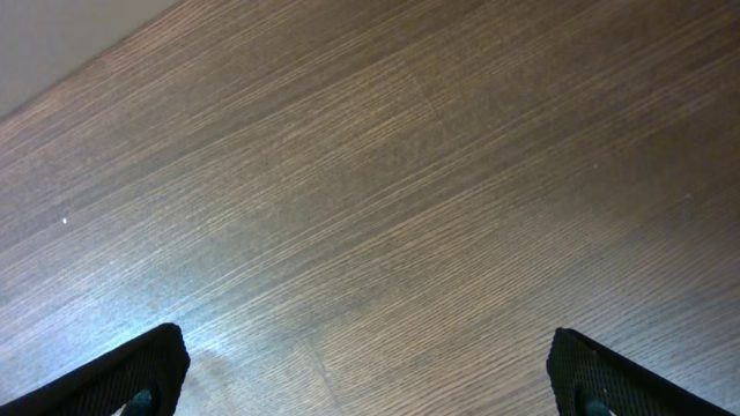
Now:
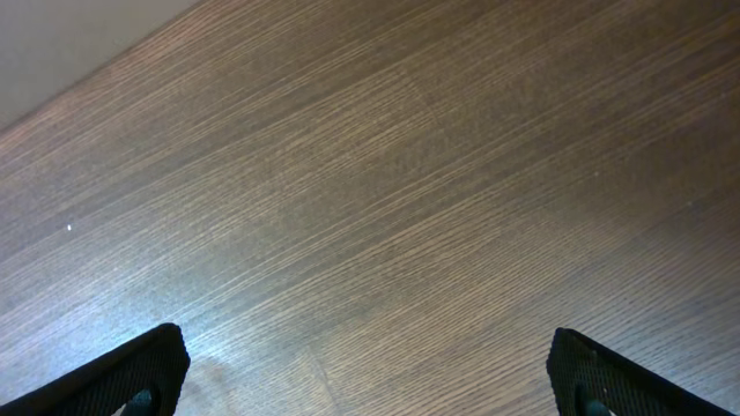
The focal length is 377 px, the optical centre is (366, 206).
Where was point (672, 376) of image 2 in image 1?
[669, 367]
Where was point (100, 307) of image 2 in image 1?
[96, 301]
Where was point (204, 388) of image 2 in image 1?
[201, 381]
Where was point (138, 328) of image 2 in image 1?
[134, 322]
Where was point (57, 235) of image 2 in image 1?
[52, 228]
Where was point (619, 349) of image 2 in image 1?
[616, 341]
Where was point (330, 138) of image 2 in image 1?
[327, 129]
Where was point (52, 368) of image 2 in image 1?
[49, 361]
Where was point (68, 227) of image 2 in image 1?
[64, 220]
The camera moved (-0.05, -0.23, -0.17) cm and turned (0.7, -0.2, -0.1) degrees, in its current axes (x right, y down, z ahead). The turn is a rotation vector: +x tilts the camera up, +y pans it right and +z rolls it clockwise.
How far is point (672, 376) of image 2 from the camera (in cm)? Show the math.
Match in image 1: (669, 367)
Lens distortion: small
Corrected for the turn = (669, 367) rotated by (-0.7, 0.2, 0.1) degrees = (673, 373)
Parallax in y = 373 - 376 = -3 px, too small to triangulate
Estimated depth ~ 25.5 cm
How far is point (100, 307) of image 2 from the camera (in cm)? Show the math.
Match in image 1: (96, 301)
Lens distortion: small
Corrected for the turn = (96, 301) rotated by (-0.7, 0.2, 0.1) degrees = (97, 305)
Parallax in x = 97 - 100 = -3 px, too small to triangulate
Estimated depth ~ 29.8 cm
